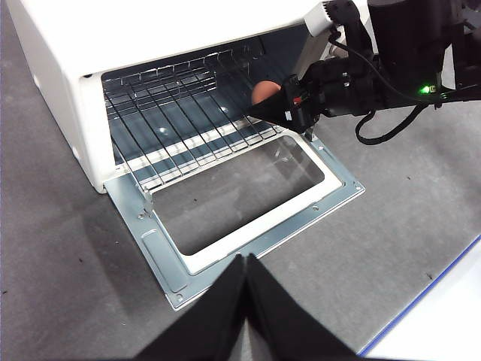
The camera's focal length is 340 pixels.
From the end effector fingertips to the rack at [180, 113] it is 15.7 inches.
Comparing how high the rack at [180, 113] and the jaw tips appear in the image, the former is higher.
